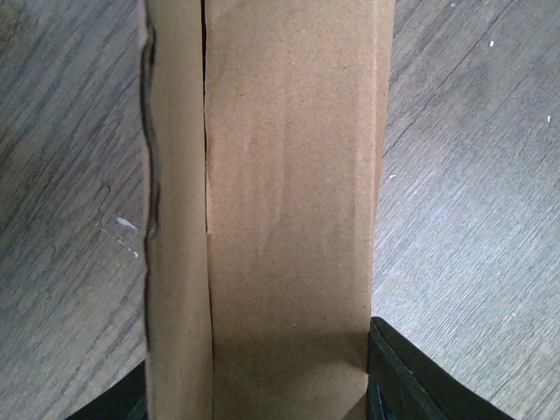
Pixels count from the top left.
Hey, which is nearer the camera, the point at (311, 342) or the point at (451, 85)? Reply in plain English. Answer: Looking at the point at (311, 342) and the point at (451, 85), what sits nearer the lens is the point at (311, 342).
Of the point at (220, 153) and the point at (541, 137), which has the smaller depth? Reply in plain English. Answer: Of the point at (220, 153) and the point at (541, 137), the camera is closer to the point at (220, 153).
How much distance lies between the point at (198, 402) and the point at (220, 153), point to point? Reply in plain English. Answer: The estimated distance from the point at (220, 153) to the point at (198, 402) is 55 millimetres.
Report the depth value at the point at (221, 33). Reply in plain English. Answer: The point at (221, 33) has a depth from the camera of 80 millimetres.
